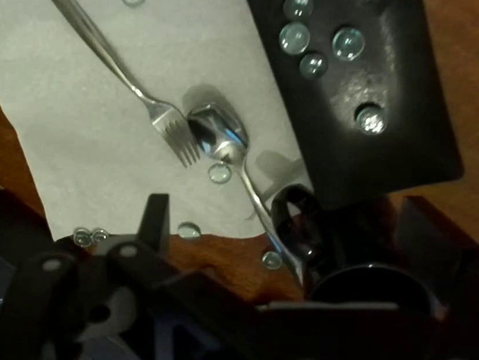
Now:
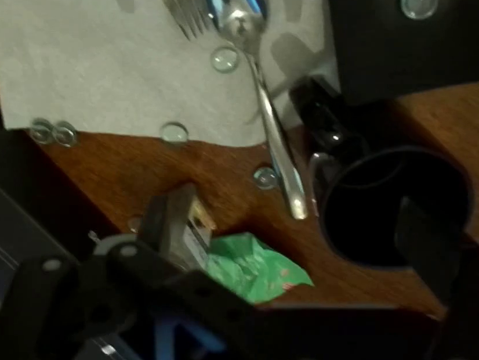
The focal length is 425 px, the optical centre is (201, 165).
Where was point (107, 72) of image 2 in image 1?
[126, 191]
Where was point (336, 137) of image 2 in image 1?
[308, 254]
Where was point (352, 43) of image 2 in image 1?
[320, 161]
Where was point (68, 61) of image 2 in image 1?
[95, 185]
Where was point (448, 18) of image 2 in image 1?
[400, 135]
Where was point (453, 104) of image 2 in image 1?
[426, 189]
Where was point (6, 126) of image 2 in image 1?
[54, 237]
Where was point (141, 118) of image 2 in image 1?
hidden
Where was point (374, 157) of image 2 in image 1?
[339, 273]
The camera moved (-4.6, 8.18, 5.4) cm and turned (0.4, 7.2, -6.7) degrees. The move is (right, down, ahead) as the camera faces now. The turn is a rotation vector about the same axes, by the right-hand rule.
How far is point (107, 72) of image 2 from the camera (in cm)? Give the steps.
Match in image 1: (126, 191)
Lens distortion: small
Without the rotation = (126, 191) rotated by (-0.4, -7.2, 6.7) degrees = (67, 182)
Shift in y = 182 - 72 = 110 px
Pixels from centre = 182 - 165 = 17 px
Depth = (focal length · move down - pixels from centre · move ahead) / shift = (425 · 8.18 - 17 · 5.4) / 110 = (3476.5 - 91.8) / 110 = 3384.7 / 110 = 30.8 cm
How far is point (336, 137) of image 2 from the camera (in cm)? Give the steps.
Match in image 1: (308, 254)
Lens distortion: small
Without the rotation = (308, 254) rotated by (-0.4, -7.2, 6.7) degrees = (242, 264)
Shift in y = 264 - 137 = 127 px
Pixels from centre = 264 - 165 = 99 px
Depth = (focal length · move down - pixels from centre · move ahead) / shift = (425 · 8.18 - 99 · 5.4) / 127 = (3476.5 - 534.6) / 127 = 2941.9 / 127 = 23.2 cm
